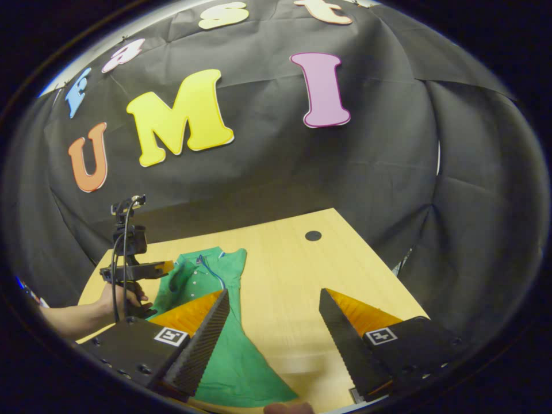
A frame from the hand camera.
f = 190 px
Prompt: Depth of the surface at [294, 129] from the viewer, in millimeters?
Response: It's about 497 mm away.

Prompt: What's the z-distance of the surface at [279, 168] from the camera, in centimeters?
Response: That's 56.2 cm.

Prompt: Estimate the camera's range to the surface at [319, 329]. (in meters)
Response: Its depth is about 0.280 m.

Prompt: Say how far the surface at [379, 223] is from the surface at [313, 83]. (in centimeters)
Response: Roughly 60.1 cm.

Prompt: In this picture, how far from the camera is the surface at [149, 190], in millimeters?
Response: The depth is 523 mm.

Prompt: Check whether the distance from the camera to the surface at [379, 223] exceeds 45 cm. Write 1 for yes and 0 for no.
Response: 1

